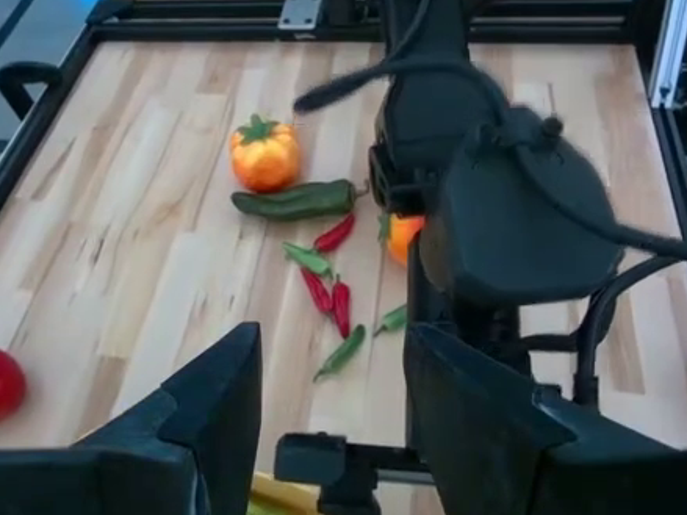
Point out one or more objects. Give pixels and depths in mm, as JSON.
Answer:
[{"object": "dark green cucumber", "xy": [293, 202], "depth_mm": 515}]

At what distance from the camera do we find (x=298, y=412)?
16.96 inches

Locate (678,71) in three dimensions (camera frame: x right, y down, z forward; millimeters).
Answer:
(362, -203, 594)

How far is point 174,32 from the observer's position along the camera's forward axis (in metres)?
0.71

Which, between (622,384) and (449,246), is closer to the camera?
(449,246)

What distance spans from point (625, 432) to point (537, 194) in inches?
5.71

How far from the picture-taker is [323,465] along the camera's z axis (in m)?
0.23

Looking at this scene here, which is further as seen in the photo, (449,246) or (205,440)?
(449,246)

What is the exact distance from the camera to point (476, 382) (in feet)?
0.26

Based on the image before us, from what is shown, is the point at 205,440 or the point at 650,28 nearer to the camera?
the point at 205,440

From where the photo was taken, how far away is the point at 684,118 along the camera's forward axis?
703 mm

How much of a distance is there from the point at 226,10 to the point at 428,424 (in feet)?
2.50

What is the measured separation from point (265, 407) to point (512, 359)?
249 mm

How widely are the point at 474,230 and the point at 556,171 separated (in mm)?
40

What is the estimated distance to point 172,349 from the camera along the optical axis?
463 millimetres

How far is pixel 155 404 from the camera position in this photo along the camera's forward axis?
67 millimetres

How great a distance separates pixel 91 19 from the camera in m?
0.72

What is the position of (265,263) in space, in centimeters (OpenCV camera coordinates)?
(-8.1, 0.6, 51.1)
